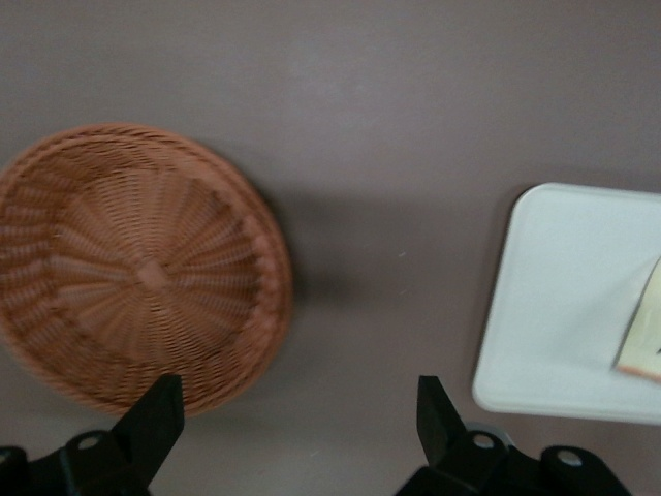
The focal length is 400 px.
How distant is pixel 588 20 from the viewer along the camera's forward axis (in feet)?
1.206

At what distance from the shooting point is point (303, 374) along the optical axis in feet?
1.516

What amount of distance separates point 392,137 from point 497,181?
0.116 m

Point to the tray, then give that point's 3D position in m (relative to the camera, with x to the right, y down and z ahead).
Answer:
[564, 300], at (0.255, 0.052, 0.440)

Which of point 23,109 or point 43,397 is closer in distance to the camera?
point 23,109

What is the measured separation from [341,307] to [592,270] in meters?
0.274

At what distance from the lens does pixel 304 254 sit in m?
0.423

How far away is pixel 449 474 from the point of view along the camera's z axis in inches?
3.42

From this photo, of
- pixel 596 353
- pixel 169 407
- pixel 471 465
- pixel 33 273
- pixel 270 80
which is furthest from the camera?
pixel 596 353

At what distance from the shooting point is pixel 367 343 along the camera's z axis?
453 mm

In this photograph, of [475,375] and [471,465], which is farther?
[475,375]

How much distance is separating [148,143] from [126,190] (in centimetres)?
7.7

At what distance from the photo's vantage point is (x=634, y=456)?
0.500 m

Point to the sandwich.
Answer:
[647,335]

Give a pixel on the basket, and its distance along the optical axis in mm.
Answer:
(133, 262), 413 mm

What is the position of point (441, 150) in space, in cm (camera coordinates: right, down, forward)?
(10.7, -10.2, 39.7)

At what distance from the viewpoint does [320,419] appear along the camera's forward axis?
0.479m

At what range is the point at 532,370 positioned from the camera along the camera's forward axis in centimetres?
46.3

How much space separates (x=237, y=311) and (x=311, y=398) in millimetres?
140

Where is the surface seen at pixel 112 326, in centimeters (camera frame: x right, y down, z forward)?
(-23.8, 7.8, 42.8)
